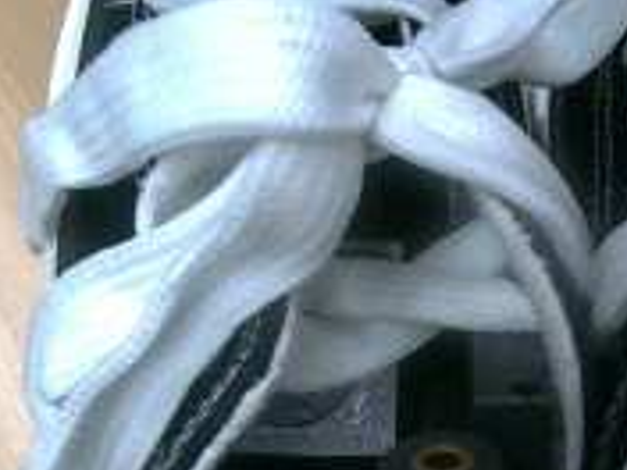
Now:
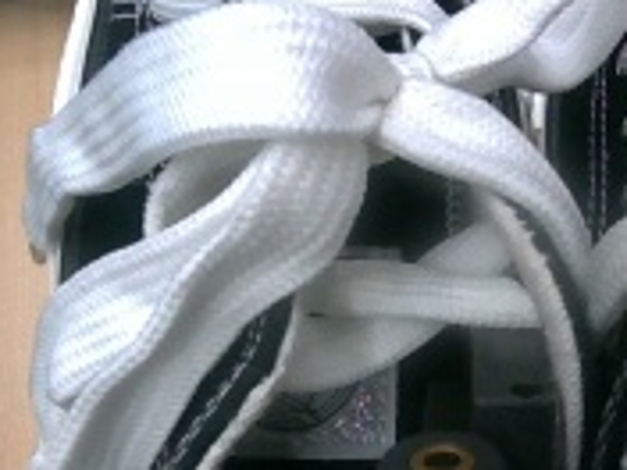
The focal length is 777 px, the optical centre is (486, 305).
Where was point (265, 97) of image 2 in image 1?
moved
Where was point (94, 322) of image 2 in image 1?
moved
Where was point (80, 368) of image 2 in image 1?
moved
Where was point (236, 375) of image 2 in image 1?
moved
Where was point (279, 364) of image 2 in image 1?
moved
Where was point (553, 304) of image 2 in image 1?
moved
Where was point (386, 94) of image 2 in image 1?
moved
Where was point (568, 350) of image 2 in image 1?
moved
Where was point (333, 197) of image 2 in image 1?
moved
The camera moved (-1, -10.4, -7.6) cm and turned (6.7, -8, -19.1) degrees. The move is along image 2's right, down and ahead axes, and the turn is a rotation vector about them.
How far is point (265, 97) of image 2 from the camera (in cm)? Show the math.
In image 1: it moved, so can't triangulate
Depth ≈ 7.8 cm
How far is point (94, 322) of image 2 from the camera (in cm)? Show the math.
In image 1: it moved, so can't triangulate
Depth ≈ 8.5 cm
